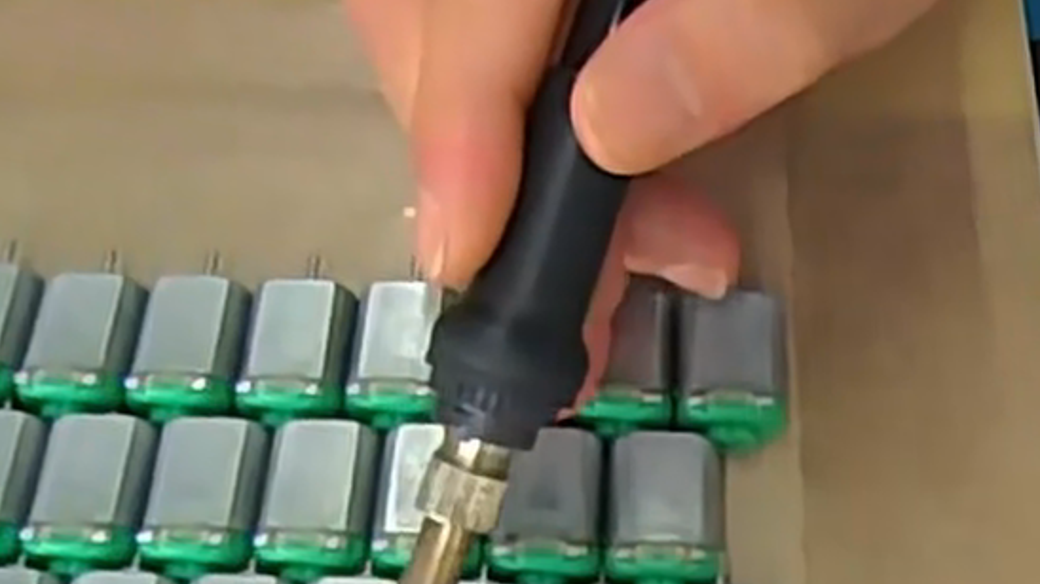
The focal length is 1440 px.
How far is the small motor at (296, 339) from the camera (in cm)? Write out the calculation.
Edge pixels: (298, 277), (298, 415)
Actual span ≈ 2.5 cm
Apparent span = 415 − 277 = 138 px
Distance from the camera = focal length × actual span ÷ apparent span = 1440 × 2.5 ÷ 138 = 26.1 cm
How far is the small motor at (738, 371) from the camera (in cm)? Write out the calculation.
Edge pixels: (733, 291), (733, 452)
Actual span ≈ 2.9 cm
Apparent span = 452 − 291 = 161 px
Distance from the camera = focal length × actual span ÷ apparent span = 1440 × 2.9 ÷ 161 = 25.9 cm
